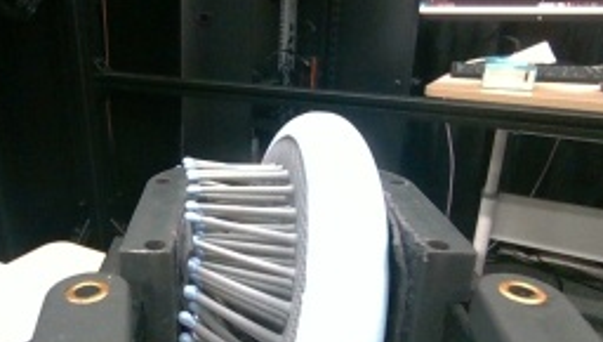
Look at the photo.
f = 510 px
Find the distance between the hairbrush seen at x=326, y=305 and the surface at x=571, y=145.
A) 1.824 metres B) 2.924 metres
A

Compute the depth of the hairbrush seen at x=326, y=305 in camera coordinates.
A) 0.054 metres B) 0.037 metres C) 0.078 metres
C

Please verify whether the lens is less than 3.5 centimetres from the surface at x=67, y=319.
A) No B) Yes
A

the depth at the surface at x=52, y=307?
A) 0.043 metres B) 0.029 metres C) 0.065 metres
C

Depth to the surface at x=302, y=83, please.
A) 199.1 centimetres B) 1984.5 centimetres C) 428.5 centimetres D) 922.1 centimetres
A

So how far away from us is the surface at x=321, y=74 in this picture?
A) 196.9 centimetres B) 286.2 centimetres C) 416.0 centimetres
A

